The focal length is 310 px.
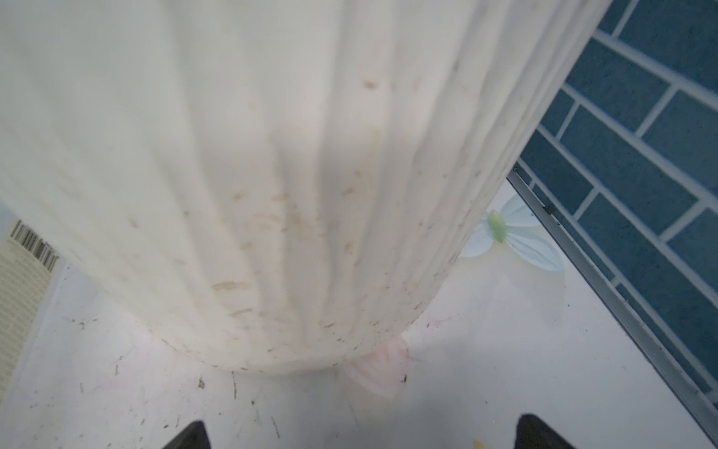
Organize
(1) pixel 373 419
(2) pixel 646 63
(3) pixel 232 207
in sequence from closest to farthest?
(3) pixel 232 207, (1) pixel 373 419, (2) pixel 646 63

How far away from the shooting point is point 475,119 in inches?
2.58

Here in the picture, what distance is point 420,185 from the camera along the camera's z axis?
7.1 cm

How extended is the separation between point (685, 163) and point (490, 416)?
0.23m

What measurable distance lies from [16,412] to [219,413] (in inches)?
3.52

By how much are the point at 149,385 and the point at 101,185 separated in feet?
0.42

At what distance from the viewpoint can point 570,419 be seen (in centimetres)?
14.9

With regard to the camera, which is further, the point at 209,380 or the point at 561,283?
the point at 561,283

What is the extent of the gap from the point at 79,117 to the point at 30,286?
0.16 meters

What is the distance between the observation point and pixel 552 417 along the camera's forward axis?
0.15 m

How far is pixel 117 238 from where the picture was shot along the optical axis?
0.220 ft

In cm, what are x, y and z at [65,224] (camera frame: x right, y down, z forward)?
(-6.3, 0.0, 6.7)

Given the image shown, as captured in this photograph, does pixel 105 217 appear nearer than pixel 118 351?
Yes

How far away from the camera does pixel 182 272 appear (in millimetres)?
74

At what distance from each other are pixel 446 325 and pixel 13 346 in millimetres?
213

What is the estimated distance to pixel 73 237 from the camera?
0.07 m

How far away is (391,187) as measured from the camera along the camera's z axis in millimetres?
68

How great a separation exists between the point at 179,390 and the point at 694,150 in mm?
351

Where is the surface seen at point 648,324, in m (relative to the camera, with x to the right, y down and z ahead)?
(0.242, 0.079, 0.253)

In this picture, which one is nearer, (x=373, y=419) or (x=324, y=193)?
(x=324, y=193)

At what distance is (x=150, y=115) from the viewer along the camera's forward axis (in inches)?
1.94

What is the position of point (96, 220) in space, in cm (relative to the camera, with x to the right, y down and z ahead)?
(-5.4, 0.0, 6.4)

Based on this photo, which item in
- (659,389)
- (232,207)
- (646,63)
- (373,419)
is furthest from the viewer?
(646,63)
